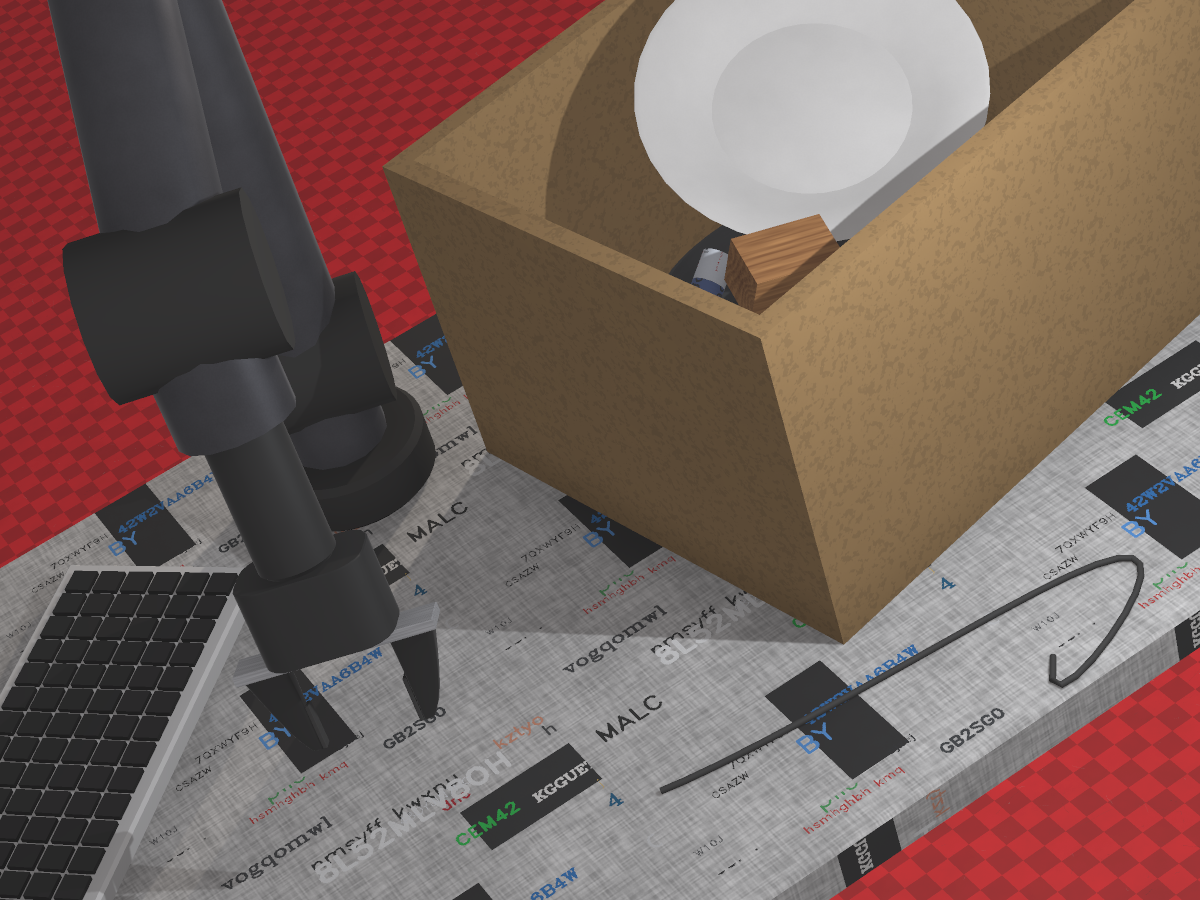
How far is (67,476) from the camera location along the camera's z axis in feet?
10.85

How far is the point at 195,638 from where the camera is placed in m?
1.60

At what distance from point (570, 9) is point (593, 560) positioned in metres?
2.32

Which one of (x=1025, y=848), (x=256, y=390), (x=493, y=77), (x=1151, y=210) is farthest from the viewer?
(x=493, y=77)

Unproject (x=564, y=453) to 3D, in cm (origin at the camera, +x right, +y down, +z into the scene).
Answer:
(-2.1, 0.2, 161.0)

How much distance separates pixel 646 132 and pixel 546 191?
107 millimetres

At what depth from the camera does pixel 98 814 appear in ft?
4.97

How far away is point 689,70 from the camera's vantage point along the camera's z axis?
1572mm

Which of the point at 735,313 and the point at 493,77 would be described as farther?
the point at 493,77

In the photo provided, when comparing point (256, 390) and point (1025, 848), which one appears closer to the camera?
point (256, 390)

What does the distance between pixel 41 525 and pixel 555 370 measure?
1819 mm

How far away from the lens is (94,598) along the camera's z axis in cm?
165.4

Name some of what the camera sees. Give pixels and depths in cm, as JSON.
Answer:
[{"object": "block", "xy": [776, 260], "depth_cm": 145.2}]

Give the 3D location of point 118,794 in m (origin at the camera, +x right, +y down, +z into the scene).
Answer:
(-0.266, 0.190, 1.524)

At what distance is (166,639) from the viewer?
1612mm

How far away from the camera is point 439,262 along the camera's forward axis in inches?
61.98

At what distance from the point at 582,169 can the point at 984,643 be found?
0.39 m

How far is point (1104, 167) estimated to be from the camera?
1504mm
